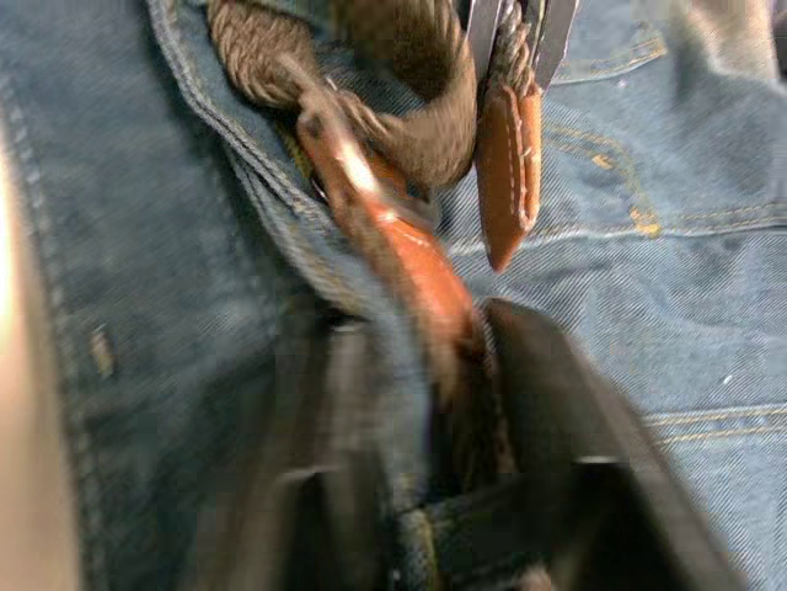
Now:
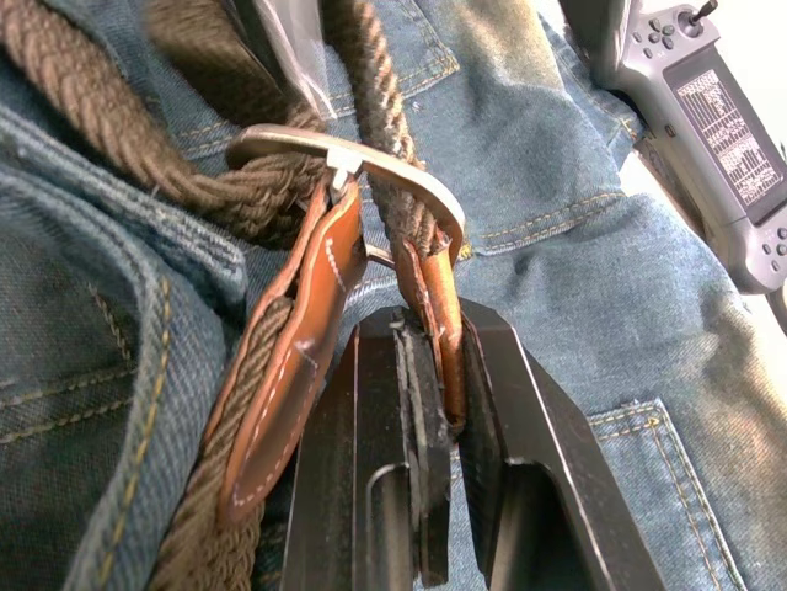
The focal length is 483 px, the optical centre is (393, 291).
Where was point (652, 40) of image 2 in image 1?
out of view
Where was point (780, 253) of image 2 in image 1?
out of view
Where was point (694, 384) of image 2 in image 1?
out of view
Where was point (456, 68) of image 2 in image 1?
[663, 52]
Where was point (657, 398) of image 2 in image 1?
out of view
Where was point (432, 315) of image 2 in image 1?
moved
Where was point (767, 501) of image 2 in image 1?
out of view
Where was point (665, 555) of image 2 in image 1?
out of view
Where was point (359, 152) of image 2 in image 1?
moved
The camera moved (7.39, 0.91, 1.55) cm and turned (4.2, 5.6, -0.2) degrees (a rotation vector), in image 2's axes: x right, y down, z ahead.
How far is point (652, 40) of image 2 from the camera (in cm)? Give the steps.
In image 1: out of view, so can't triangulate
Estimated depth: about 28.7 cm
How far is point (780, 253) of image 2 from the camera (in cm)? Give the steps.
In image 1: out of view, so can't triangulate
Estimated depth: about 29.4 cm
